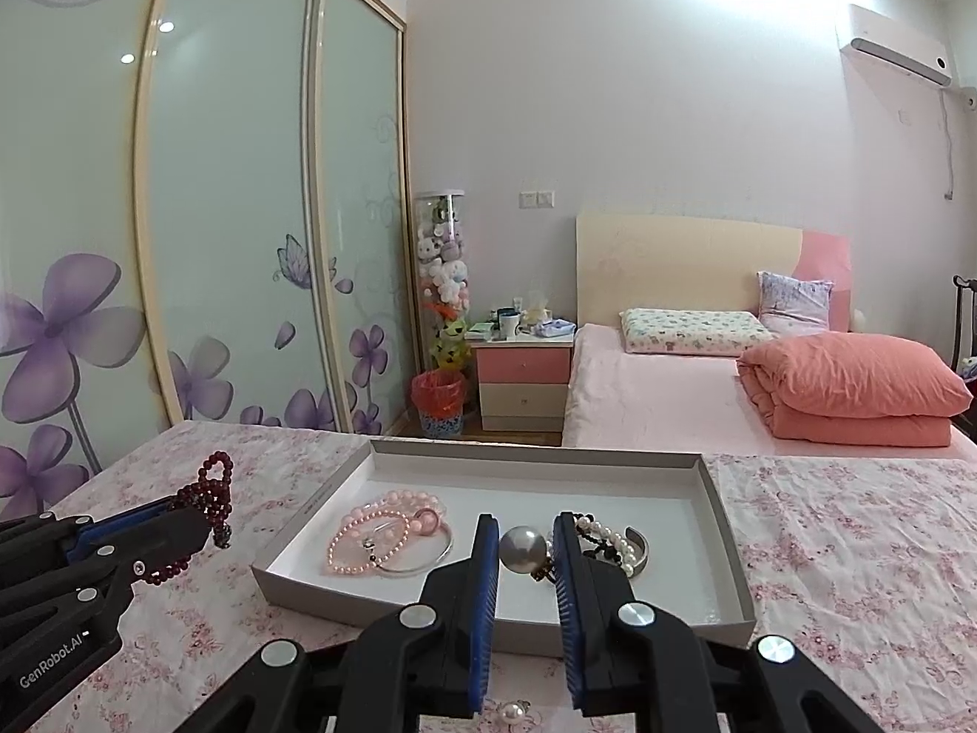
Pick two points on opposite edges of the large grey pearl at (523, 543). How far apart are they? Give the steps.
True size ≈ 1.3 cm
Opposite edges: (523, 526), (523, 574)
Size in pixels = 574 − 526 = 48 px
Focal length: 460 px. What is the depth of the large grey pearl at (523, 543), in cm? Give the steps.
Distance = focal length × true size ÷ size in pixels = 460 × 1.3 ÷ 48 = 12.5 cm
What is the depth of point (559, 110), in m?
1.95
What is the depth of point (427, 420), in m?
2.15
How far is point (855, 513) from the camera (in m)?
0.34
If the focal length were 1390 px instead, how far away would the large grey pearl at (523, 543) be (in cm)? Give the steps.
Distance = focal length × true size ÷ size in pixels = 1390 × 1.3 ÷ 48 = 37.6 cm
